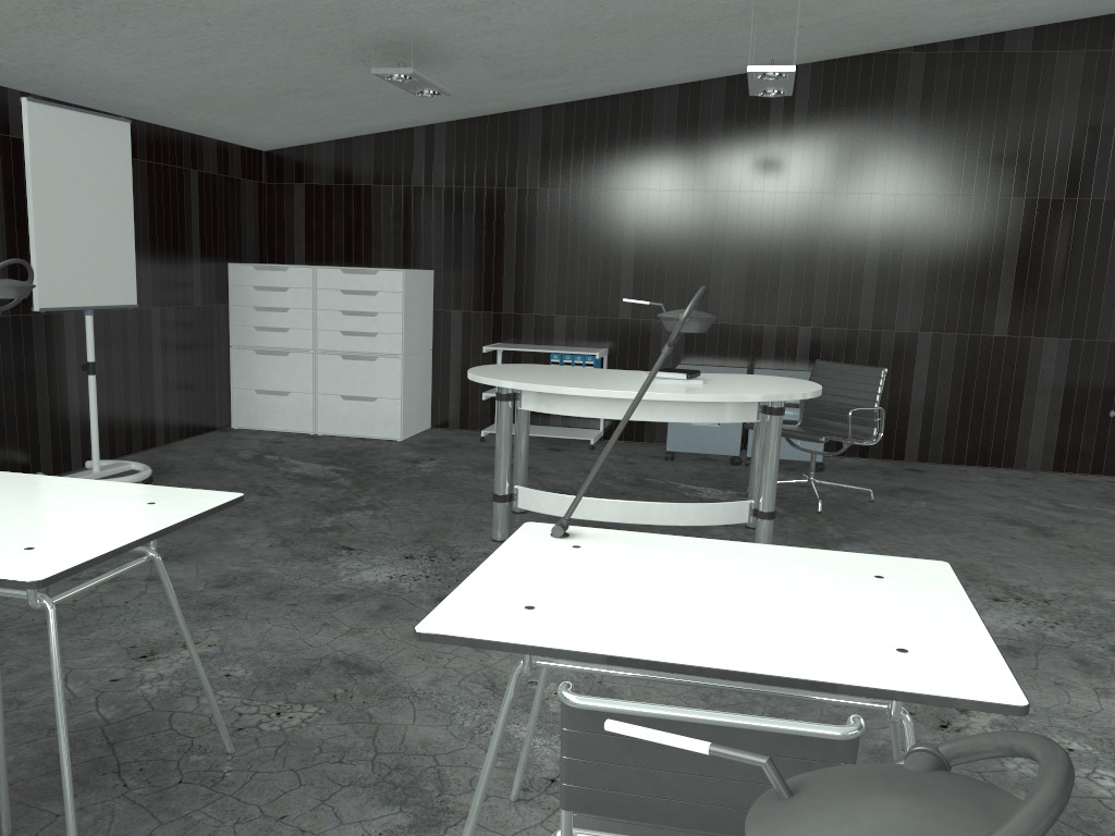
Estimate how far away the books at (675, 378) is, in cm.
434.3
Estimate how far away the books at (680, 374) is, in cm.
429.5
